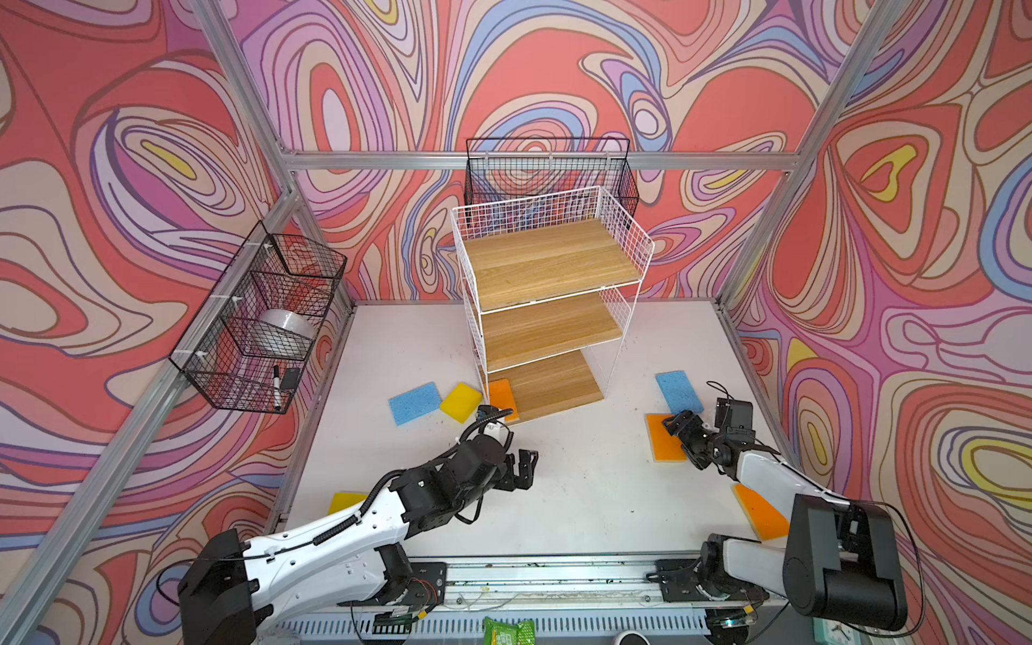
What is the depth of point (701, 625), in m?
0.710
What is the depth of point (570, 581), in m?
0.759
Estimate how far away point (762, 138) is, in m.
0.918
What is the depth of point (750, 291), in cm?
116.3
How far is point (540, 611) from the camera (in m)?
0.721
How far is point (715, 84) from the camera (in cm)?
83.4
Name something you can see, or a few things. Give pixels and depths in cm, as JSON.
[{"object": "green snack packet", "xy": [523, 632], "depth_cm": 68.8}]
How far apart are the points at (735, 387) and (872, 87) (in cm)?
68.9
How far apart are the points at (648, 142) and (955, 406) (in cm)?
75.1
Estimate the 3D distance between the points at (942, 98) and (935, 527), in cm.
69.0
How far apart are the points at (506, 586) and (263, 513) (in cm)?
54.1
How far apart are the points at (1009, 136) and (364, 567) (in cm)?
110.9
